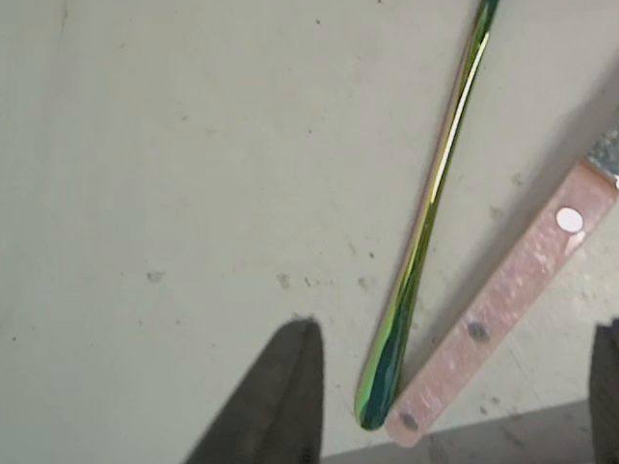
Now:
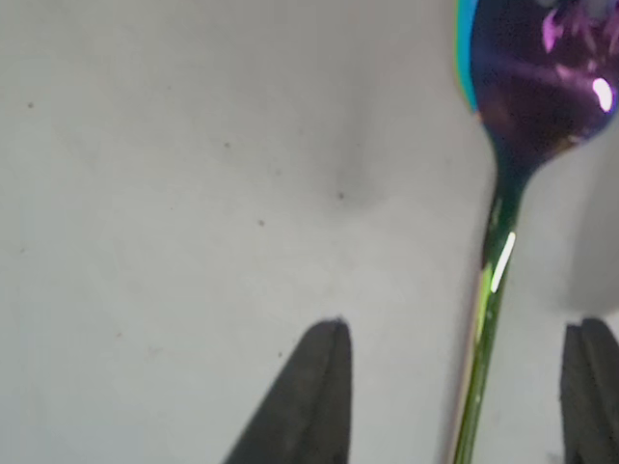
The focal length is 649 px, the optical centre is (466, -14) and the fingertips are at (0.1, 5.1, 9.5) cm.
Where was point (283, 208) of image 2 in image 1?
[336, 10]
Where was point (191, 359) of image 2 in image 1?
[237, 139]
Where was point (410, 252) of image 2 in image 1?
[419, 45]
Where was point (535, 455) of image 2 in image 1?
[485, 209]
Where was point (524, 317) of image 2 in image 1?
[489, 95]
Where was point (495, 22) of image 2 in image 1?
out of view
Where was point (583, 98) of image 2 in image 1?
out of view
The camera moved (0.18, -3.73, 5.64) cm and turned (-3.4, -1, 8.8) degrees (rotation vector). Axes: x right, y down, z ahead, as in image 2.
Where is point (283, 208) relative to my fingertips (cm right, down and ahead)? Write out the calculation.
Same point in image 1: (336, 10)
Lens distortion: small
With the camera's turn undone = (336, 10) rotated by (3.4, 1, -8.8) degrees = (350, -10)
Shift in y = -10 − 208 = -218 px
Pixels from centre = -10 − (-14) = 4 px
Depth = (focal length × move down − pixels from centre × move ahead) / shift = (649 × (-3.73) − 4 × 5.64) / (-218) = (-2420.77 − 22.56) / (-218) = -2443.33 / (-218) = 11.2 cm
Right of the camera ≈ -3.1 cm
Down from the camera ≈ 3.6 cm
Offset = (right, down, depth) − fingertips = (-3.1, 3.6, 11.2) − (0.1, 5.1, 9.5) = (-3.2, -1.5, 1.7) cm
Between the fingers? no
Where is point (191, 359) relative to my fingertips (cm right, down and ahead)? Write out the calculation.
Same point in image 1: (237, 139)
Lens distortion: small
With the camera's turn undone = (237, 139) rotated by (3.4, 1, -8.8) degrees = (275, 130)
Shift in y = 130 − 359 = -229 px
Pixels from centre = 130 − (-14) = 144 px
Depth = (focal length × move down − pixels from centre × move ahead) / shift = (649 × (-3.73) − 144 × 5.64) / (-229) = (-2420.77 − 812.16) / (-229) = -3232.93 / (-229) = 14.1 cm
Right of the camera ≈ -6.0 cm
Down from the camera ≈ 7.6 cm
Offset = (right, down, depth) − fingertips = (-6.0, 7.6, 14.1) − (0.1, 5.1, 9.5) = (-6.1, 2.5, 4.6) cm
Between the fingers? no
